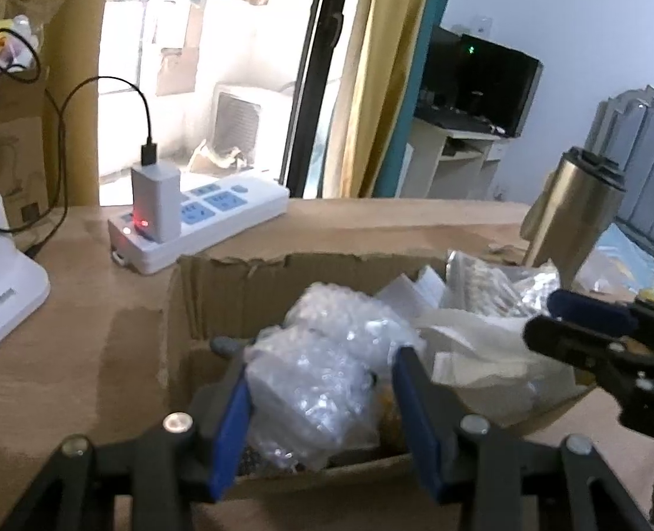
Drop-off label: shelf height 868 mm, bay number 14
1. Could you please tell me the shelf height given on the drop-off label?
868 mm
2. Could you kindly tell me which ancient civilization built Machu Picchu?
The Inca
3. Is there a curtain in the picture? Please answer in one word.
Yes
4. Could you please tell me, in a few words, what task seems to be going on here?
Handling packing material in a box
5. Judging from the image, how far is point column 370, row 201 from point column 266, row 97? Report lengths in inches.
72.9
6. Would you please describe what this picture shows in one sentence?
Dark gripper jaws with blue inner pads reach toward a cardboard box of crumpled plastic wrap on a wooden table, with a white power strip, a metallic flask and a bright doorway behind.
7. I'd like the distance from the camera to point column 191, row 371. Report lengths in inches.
7.9
